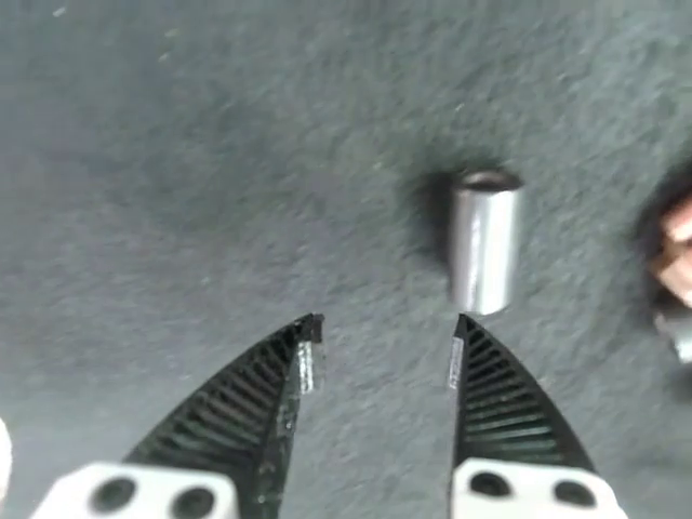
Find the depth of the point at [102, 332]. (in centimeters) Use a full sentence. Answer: From the lens, the point at [102, 332] is about 18.3 centimetres away.
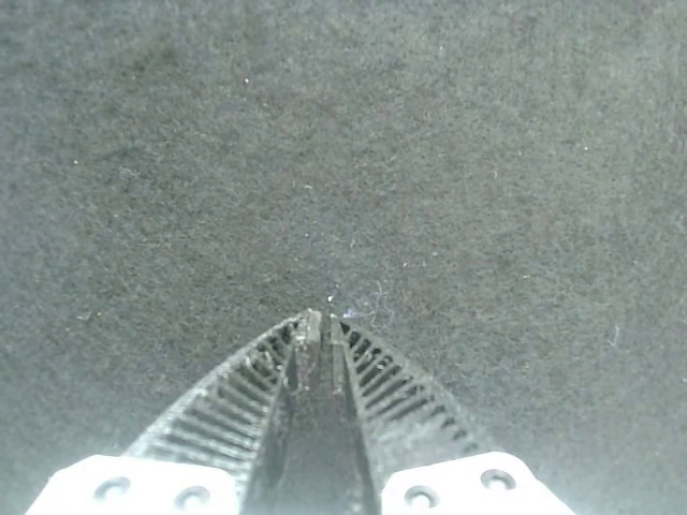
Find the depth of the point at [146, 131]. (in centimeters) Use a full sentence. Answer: From the lens, the point at [146, 131] is about 15.2 centimetres away.
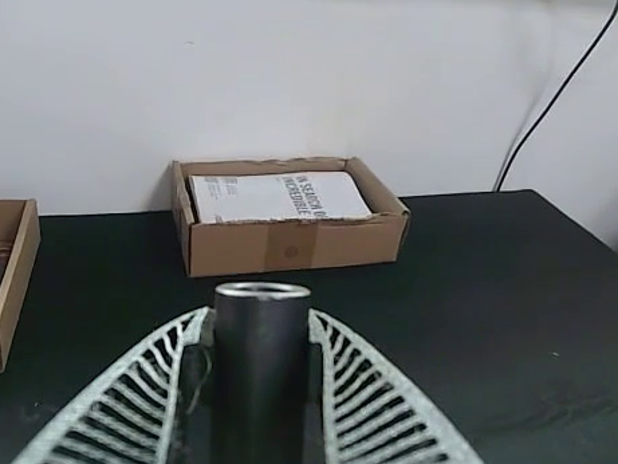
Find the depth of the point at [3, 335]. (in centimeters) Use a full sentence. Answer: From the lens, the point at [3, 335] is about 38.5 centimetres away.
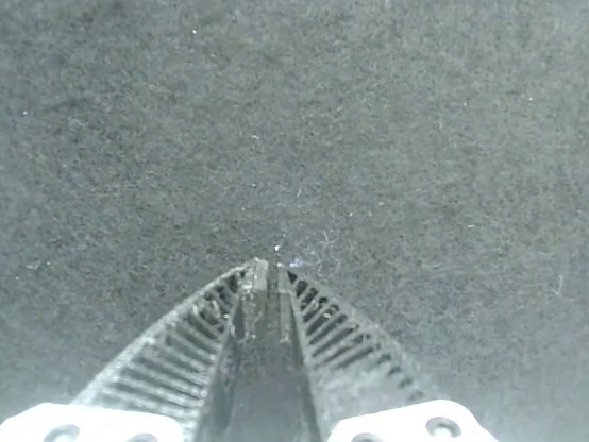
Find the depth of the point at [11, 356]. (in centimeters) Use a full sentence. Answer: From the lens, the point at [11, 356] is about 13.8 centimetres away.
